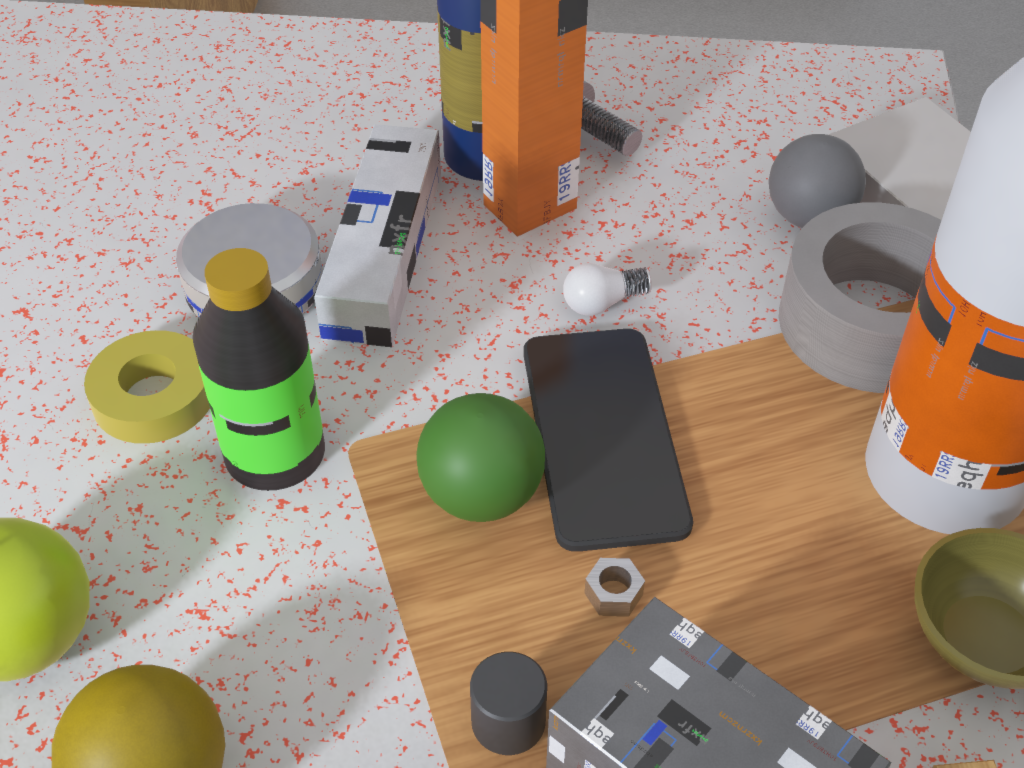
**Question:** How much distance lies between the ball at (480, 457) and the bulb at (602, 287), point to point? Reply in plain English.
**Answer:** They're about 0.173 m apart.

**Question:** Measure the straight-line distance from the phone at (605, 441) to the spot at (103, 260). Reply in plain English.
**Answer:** Just about 0.345 m.

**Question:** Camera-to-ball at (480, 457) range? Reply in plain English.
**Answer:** It's 0.643 m away.

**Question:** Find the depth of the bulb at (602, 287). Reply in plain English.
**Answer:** It's 0.772 m away.

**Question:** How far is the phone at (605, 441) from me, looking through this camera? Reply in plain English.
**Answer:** The phone at (605, 441) sits about 0.716 m away.

